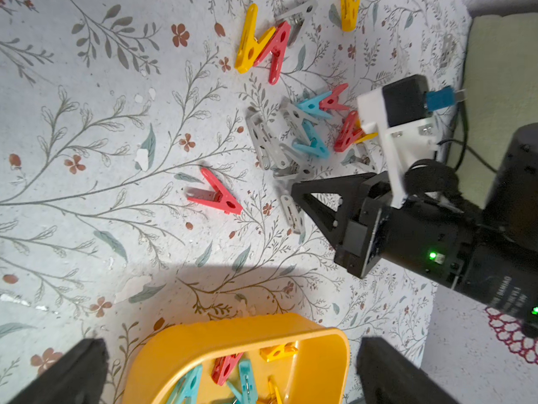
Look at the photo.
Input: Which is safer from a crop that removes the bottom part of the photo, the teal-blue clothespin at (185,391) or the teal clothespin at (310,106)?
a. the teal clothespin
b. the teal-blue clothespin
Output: a. the teal clothespin
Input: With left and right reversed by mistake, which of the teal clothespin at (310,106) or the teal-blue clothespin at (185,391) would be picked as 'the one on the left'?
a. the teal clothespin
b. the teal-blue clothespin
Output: a. the teal clothespin
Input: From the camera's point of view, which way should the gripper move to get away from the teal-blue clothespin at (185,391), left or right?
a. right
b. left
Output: a. right
